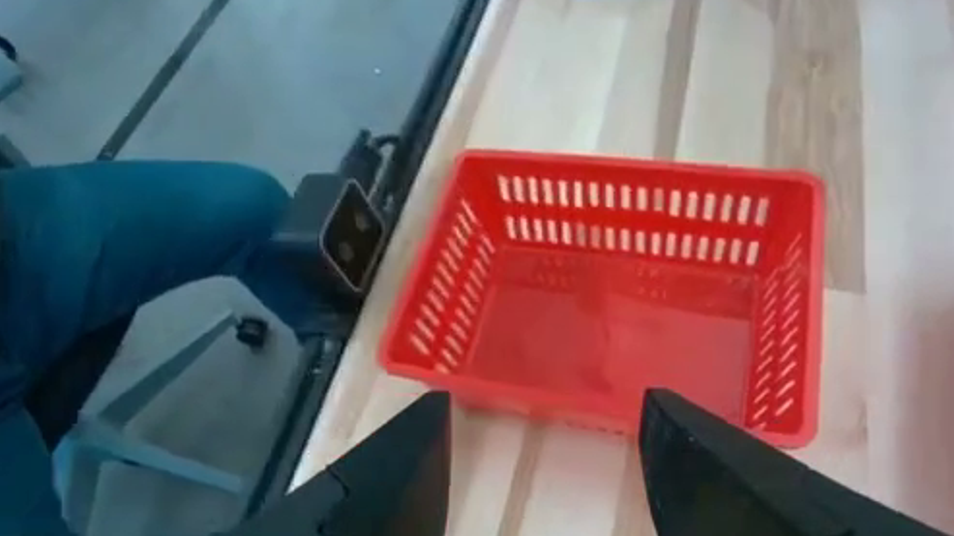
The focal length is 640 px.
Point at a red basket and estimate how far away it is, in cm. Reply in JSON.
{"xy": [616, 279], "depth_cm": 29.4}
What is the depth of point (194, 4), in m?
1.845
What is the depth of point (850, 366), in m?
0.254
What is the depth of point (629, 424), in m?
0.232
